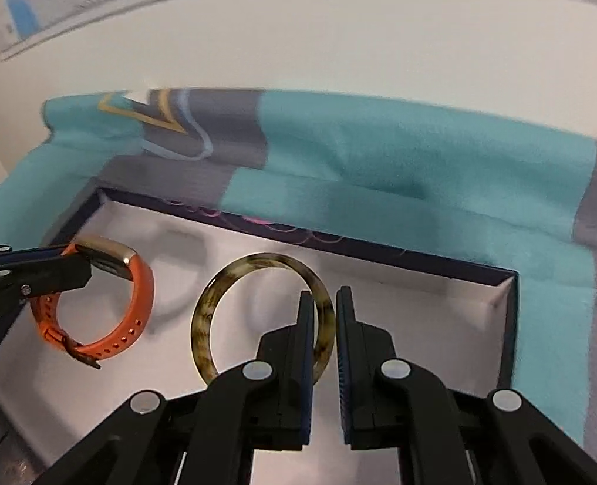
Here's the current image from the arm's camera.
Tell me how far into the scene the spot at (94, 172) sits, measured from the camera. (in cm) 33.4 cm
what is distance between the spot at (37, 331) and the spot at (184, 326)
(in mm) 132 mm
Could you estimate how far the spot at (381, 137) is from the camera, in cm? 24.0 cm
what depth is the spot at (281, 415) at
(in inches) 2.7 in
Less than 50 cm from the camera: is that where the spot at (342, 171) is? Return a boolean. true
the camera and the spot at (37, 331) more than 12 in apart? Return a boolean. false
